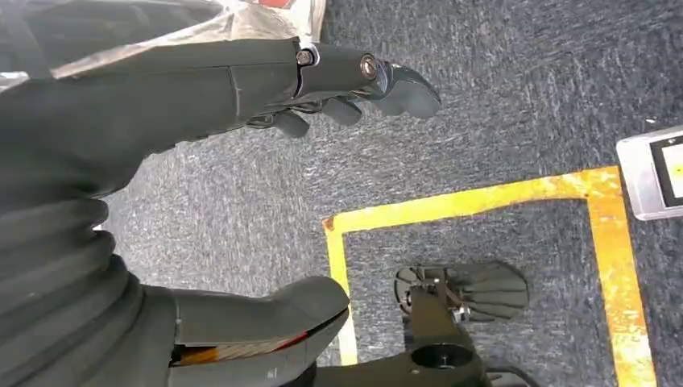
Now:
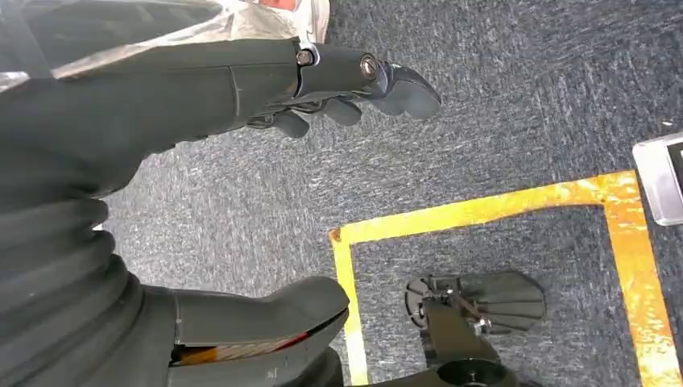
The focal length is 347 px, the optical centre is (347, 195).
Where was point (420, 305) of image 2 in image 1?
[407, 293]
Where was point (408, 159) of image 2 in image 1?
[400, 150]
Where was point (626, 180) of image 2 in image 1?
[609, 175]
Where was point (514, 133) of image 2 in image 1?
[503, 127]
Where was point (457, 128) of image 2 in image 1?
[448, 121]
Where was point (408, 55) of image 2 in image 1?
[403, 47]
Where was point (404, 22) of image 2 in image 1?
[399, 14]
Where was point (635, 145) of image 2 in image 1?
[619, 141]
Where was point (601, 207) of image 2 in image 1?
[584, 201]
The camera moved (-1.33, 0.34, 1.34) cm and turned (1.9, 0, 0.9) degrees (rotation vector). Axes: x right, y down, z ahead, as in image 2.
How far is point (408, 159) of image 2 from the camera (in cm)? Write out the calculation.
Same point in image 1: (400, 150)
Lens distortion: small
With the camera's turn undone = (400, 150) rotated by (-1.9, 0, -0.9) degrees = (399, 161)
Shift in x = 399 - 408 = -9 px, too small to triangulate
Estimated depth ≈ 63.0 cm
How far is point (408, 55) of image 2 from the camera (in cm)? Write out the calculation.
Same point in image 1: (403, 47)
Lens distortion: small
With the camera's turn undone = (403, 47) rotated by (-1.9, 0, -0.9) degrees = (400, 60)
Shift in x = 400 - 408 = -8 px, too small to triangulate
Estimated depth ≈ 64.3 cm
